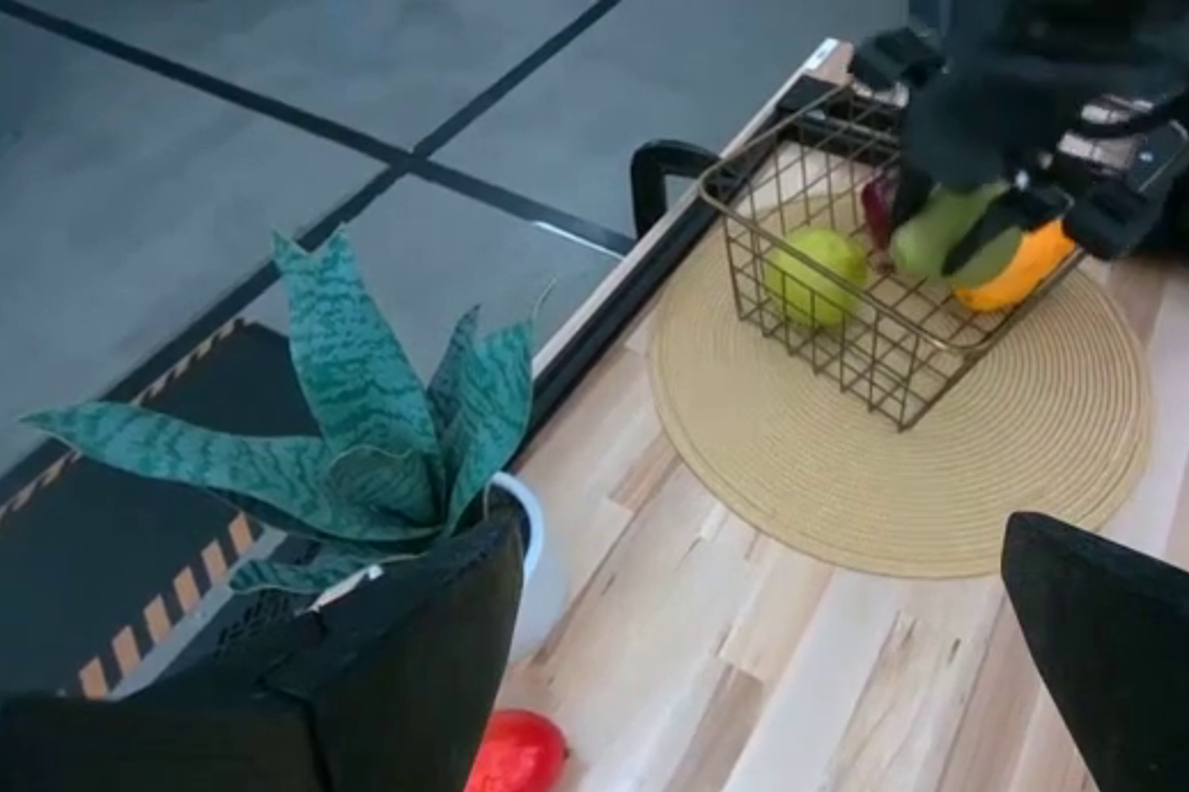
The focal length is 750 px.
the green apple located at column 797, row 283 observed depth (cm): 52.9
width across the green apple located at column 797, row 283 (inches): 2.8
